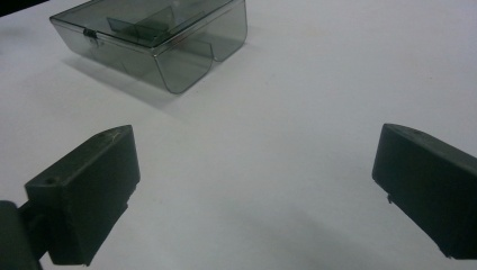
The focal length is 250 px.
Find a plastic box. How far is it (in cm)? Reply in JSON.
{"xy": [156, 38], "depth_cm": 19.2}
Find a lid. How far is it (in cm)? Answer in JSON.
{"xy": [160, 19], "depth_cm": 30.7}
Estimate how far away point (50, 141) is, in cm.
20.2
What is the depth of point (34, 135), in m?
0.21
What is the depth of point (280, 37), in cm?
27.6
